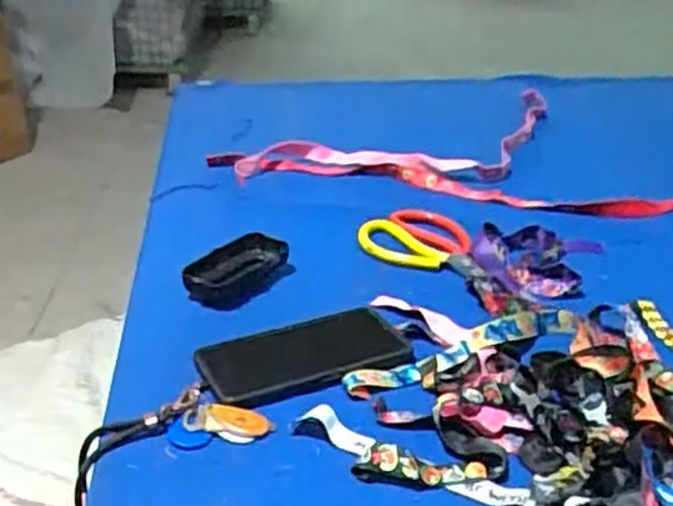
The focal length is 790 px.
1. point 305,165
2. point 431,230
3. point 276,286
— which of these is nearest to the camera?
point 276,286

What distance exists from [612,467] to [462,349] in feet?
0.55

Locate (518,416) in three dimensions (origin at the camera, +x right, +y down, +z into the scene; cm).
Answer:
(12.8, 11.6, 55.3)

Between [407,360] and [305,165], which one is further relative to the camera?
[305,165]

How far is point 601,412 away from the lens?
0.53 metres

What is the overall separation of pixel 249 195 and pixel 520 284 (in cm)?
34.3

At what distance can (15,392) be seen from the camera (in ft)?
4.33

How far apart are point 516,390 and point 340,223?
1.200 feet

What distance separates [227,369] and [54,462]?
2.051ft

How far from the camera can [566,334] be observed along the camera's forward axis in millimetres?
676

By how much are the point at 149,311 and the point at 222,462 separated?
20.6cm

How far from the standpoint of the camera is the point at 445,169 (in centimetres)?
97.8

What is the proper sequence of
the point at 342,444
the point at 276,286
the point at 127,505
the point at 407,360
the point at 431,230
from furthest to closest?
the point at 431,230 → the point at 276,286 → the point at 407,360 → the point at 342,444 → the point at 127,505

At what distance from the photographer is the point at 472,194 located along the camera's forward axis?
95.4 centimetres

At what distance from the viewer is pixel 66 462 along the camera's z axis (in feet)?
3.58

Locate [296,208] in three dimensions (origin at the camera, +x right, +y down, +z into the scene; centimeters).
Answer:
(-4.5, -4.7, 88.9)

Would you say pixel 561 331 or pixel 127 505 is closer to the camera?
pixel 127 505

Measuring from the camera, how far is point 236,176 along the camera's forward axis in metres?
0.97

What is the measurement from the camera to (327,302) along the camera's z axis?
0.69 metres

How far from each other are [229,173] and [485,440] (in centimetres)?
54.5

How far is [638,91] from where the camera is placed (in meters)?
1.28

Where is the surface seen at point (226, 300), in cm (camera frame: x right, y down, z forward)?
(-9.9, 4.4, 70.7)

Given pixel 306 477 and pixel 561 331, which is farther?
pixel 561 331
